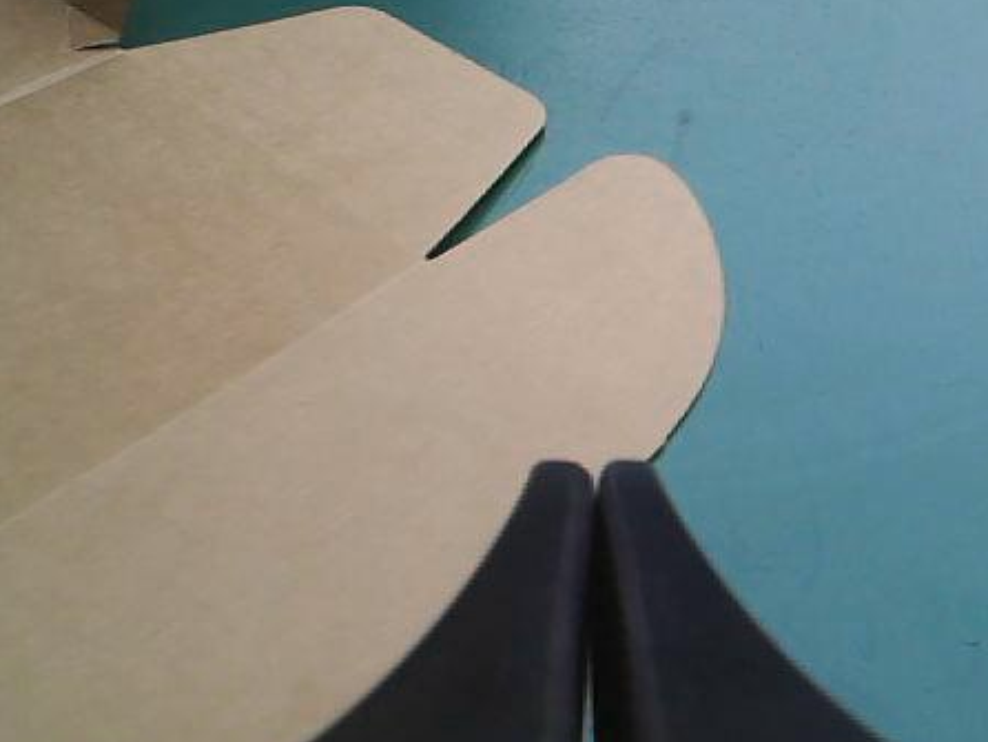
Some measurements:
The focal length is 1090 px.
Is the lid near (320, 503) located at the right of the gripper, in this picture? no
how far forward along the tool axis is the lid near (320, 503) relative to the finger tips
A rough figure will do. Along where the gripper points, the separation between its tips and the lid near (320, 503) is 115 mm.
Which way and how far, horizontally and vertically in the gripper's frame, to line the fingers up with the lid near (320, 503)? The sideways and vertical offset from the gripper's axis to the lid near (320, 503) is 62 mm to the left and 72 mm down.
